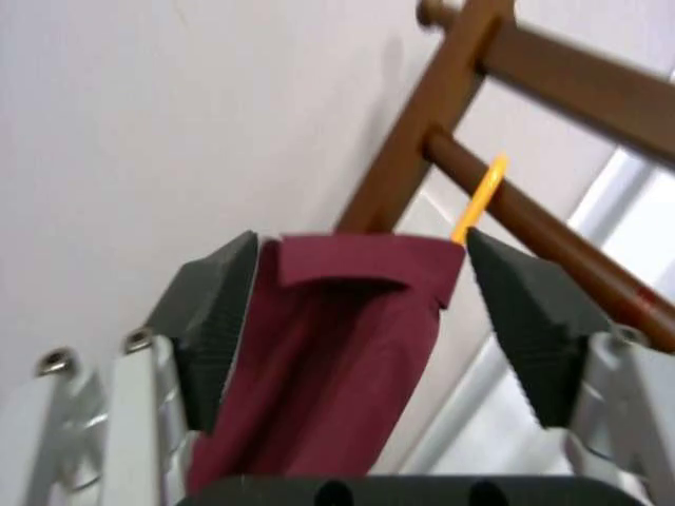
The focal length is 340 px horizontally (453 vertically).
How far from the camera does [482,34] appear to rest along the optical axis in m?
0.28

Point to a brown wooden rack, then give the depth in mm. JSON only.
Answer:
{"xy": [570, 79], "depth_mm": 242}

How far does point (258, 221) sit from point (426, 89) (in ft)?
0.67

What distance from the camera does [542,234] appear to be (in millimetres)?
232

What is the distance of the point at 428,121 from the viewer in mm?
288

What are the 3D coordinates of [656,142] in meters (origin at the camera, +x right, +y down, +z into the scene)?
(0.196, -0.052, 0.207)

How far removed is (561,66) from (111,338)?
1.515ft

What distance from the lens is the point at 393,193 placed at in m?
0.30

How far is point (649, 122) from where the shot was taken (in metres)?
0.21

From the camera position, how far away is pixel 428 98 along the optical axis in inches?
11.37

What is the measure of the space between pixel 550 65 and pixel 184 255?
0.36 metres

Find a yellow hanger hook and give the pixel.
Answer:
(479,194)

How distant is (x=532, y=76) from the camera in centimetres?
25.9

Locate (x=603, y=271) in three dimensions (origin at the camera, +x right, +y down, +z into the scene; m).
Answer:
(0.167, 0.007, 0.211)

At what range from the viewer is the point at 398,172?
0.29 meters

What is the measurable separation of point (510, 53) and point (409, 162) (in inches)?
3.98
